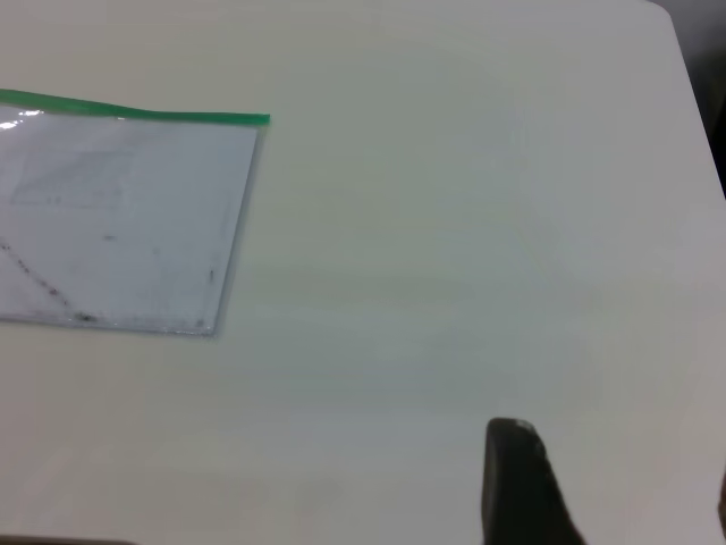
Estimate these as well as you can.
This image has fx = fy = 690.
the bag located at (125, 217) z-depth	584 millimeters
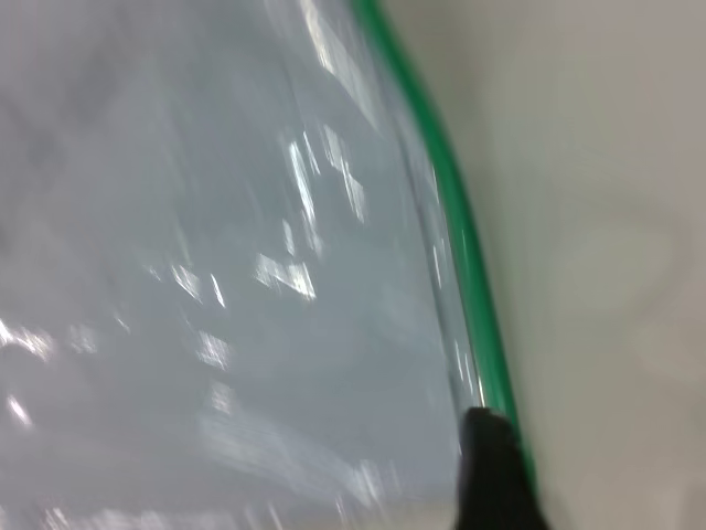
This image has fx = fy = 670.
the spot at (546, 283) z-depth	245 millimeters
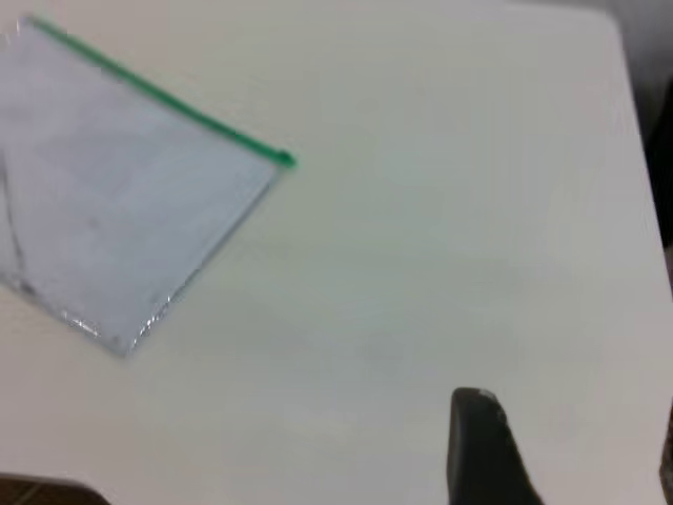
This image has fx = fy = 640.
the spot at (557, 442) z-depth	478 millimeters
